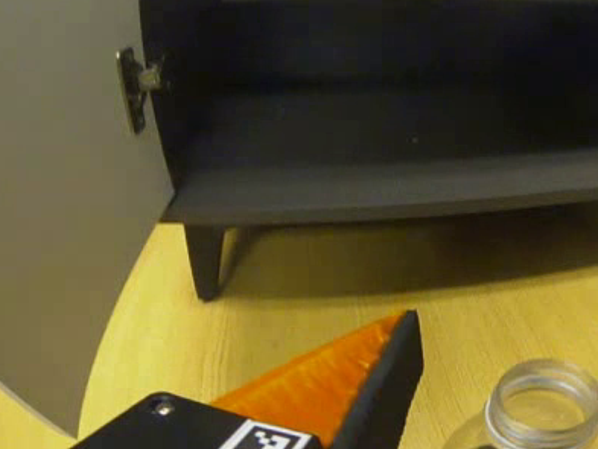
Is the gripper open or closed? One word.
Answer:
Open
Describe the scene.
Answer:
A small dark cabinet on short legs stands on a light wooden surface, with its grey door swung open on the left and nothing visible inside. In the foreground is a black gripper with an orange part and a black-and-white marker. The top of a clear jar or bottle without a lid shows at the lower right.
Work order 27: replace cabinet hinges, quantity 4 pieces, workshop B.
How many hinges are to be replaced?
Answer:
4 pieces
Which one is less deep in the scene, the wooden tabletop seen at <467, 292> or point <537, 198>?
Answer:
point <537, 198>
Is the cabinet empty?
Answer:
Yes, it looks empty.
